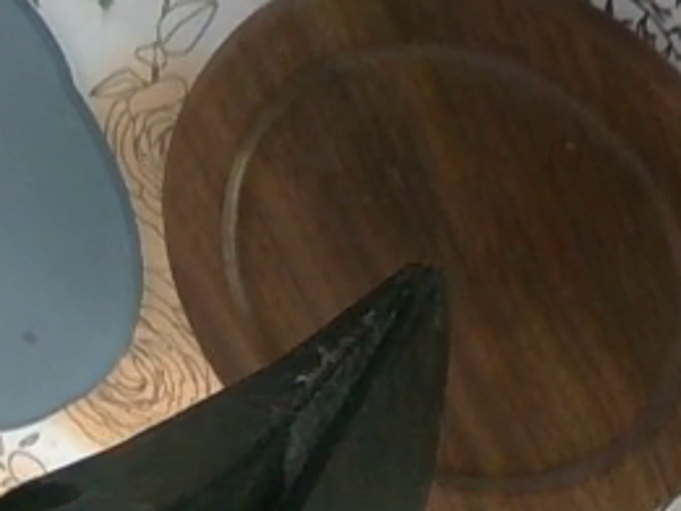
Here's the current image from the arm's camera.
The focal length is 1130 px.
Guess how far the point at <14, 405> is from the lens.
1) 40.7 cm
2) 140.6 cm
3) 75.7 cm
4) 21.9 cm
4)
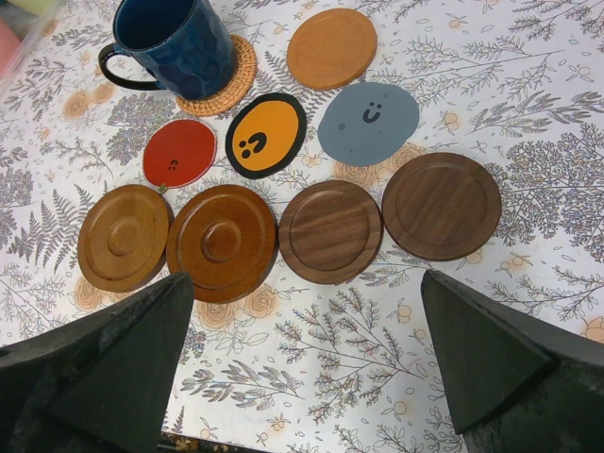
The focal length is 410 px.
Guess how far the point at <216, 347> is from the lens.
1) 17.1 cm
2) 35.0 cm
2)
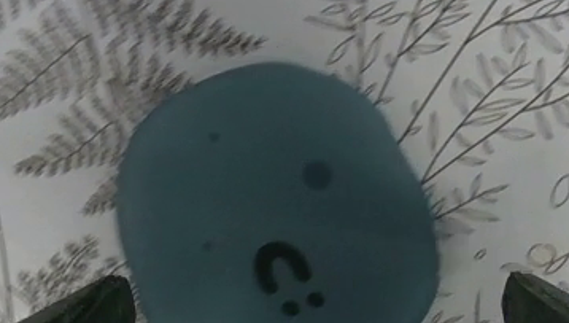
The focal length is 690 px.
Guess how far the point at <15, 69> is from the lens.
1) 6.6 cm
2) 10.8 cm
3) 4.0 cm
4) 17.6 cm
4)
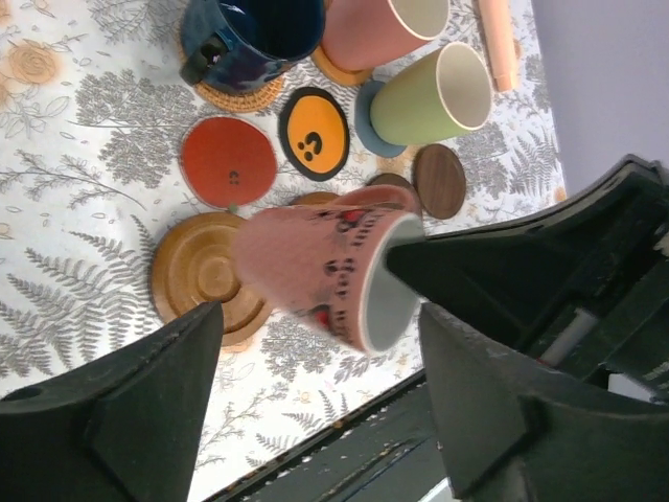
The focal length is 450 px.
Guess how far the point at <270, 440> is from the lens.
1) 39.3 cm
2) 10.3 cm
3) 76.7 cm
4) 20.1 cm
1)
